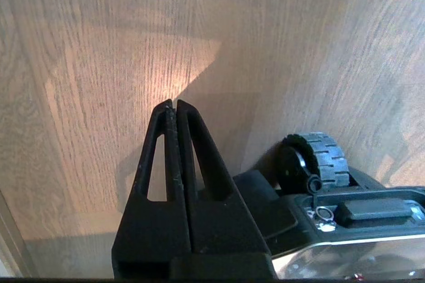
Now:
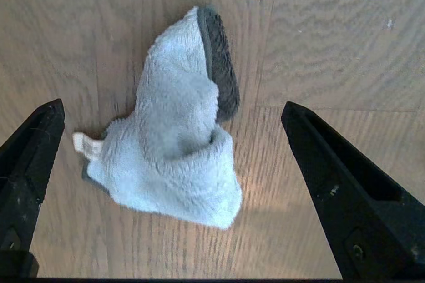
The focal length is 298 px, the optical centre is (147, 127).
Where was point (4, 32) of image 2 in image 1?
out of view
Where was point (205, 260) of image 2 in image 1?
[87, 4]
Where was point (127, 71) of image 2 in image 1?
out of view
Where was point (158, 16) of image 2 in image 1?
out of view
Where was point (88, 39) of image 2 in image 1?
out of view
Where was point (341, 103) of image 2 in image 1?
out of view
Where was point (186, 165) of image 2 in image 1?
out of view
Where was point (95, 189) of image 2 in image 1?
out of view
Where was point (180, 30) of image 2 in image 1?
out of view
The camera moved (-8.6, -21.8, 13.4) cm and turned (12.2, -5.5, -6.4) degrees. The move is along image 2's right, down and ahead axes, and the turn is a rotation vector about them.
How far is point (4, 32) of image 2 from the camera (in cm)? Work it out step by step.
In image 1: out of view, so can't triangulate
Estimated depth ≈ 23.3 cm
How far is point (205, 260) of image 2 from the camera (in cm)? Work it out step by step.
In image 1: (87, 4)
Lens distortion: small
Without the rotation = (87, 4) rotated by (-12.2, 5.5, 6.4) degrees = (129, 70)
Disparity in y = 70 − 260 = -190 px
Pixels from centre = 70 − 127 = -57 px
Depth = (focal length × move down − pixels from centre × move ahead) / disparity = (298 × (-21.8) − (-57) × 13.4) / (-190) = (-6496.4 − (-763.8)) / (-190) = -5732.6 / (-190) = 30.2 cm
